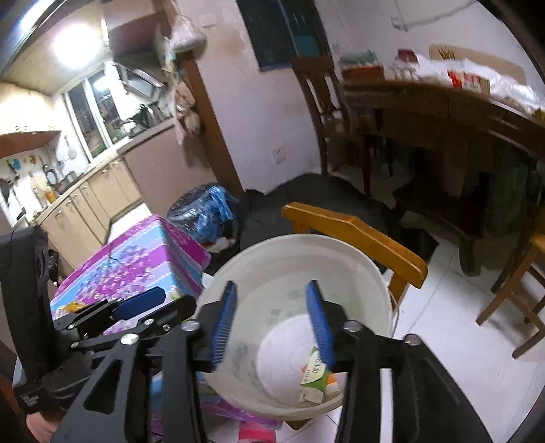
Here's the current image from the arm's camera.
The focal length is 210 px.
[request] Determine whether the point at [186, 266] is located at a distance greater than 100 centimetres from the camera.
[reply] no
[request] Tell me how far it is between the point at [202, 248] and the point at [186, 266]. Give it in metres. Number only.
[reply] 0.210
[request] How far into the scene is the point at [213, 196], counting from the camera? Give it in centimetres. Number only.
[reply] 100.5
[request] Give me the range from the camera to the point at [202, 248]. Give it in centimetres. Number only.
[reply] 72.9
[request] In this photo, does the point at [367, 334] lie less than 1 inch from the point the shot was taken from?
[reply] no
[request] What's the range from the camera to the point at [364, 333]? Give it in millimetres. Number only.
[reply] 72
